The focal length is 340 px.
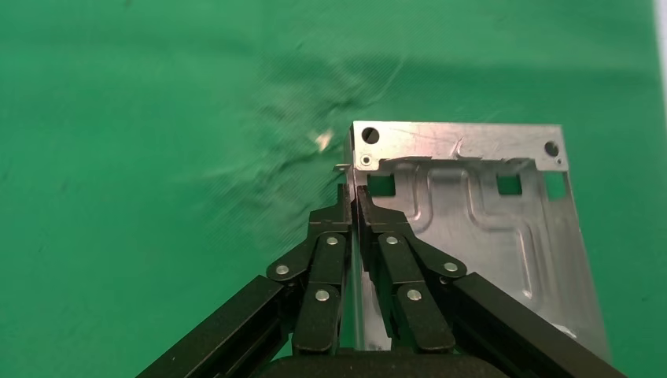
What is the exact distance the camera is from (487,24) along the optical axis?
21.6 cm

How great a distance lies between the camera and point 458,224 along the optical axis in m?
0.170

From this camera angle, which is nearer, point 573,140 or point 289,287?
point 289,287

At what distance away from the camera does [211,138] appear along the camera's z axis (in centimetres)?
18.7

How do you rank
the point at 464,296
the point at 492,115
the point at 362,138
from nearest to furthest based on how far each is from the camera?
the point at 464,296, the point at 362,138, the point at 492,115

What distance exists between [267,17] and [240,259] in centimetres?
13.9

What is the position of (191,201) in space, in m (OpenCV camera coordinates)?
(-0.077, 0.005, 0.182)

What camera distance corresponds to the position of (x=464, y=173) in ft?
0.572

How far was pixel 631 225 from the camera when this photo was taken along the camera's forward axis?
210 millimetres

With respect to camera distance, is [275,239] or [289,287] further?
[275,239]

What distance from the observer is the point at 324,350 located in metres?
0.073

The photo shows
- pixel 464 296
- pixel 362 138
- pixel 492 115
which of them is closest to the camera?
pixel 464 296

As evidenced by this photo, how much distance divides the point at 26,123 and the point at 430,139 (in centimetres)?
20.7

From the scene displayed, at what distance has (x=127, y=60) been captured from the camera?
7.31 inches

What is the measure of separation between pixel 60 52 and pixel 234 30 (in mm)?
92

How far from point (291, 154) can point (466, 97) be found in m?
0.112

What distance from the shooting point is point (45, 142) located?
0.177 metres

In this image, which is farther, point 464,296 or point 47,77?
point 47,77

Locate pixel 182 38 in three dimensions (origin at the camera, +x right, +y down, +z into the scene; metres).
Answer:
(-0.086, -0.086, 0.190)

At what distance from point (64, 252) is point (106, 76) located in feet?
0.310

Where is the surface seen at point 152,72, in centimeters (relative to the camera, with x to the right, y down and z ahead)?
(-10.1, -6.6, 18.7)

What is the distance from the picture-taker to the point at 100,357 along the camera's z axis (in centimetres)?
16.7

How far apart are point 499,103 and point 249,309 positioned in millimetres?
194
